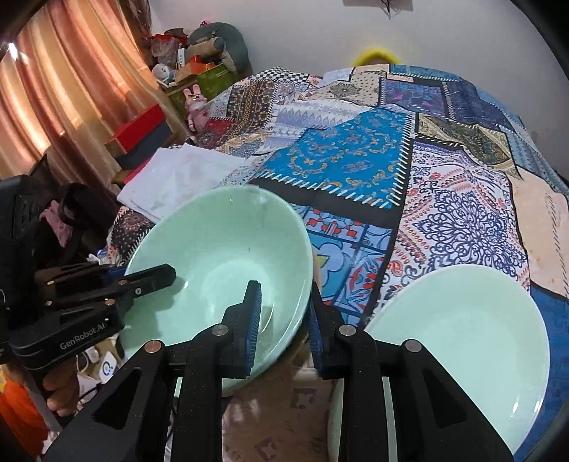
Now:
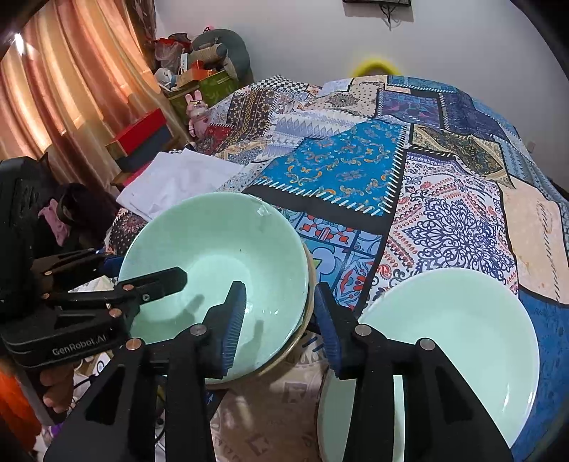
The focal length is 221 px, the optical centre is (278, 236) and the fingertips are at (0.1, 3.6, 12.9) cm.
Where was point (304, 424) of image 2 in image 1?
[313, 430]
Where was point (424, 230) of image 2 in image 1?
[435, 224]
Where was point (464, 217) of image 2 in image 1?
[475, 209]
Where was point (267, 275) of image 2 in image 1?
[273, 274]
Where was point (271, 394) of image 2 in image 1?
[279, 399]
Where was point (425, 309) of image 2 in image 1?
[438, 308]
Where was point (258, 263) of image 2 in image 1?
[262, 261]
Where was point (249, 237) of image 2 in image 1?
[253, 234]
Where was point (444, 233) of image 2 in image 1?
[456, 227]
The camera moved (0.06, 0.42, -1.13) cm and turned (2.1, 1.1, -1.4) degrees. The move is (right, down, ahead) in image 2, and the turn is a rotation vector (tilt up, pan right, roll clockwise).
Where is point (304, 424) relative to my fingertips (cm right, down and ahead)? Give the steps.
Same point in image 1: (313, 430)
Lens distortion: too large to triangulate
Estimated depth ≈ 11.1 cm
Right of the camera ≈ 1.8 cm
Down from the camera ≈ 13.2 cm
From the fingertips = (right, down, depth) − fingertips = (1.8, 13.2, 11.1) − (0.1, 3.6, 12.9) = (1.7, 9.6, -1.8) cm
Between the fingers? no
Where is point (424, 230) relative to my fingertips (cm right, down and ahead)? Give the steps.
Same point in image 1: (435, 224)
Lens distortion: too large to triangulate
Estimated depth ≈ 18.9 cm
Right of the camera ≈ 15.0 cm
Down from the camera ≈ -0.6 cm
From the fingertips = (right, down, depth) − fingertips = (15.0, -0.6, 18.9) − (0.1, 3.6, 12.9) = (14.9, -4.2, 6.0) cm
Between the fingers? no
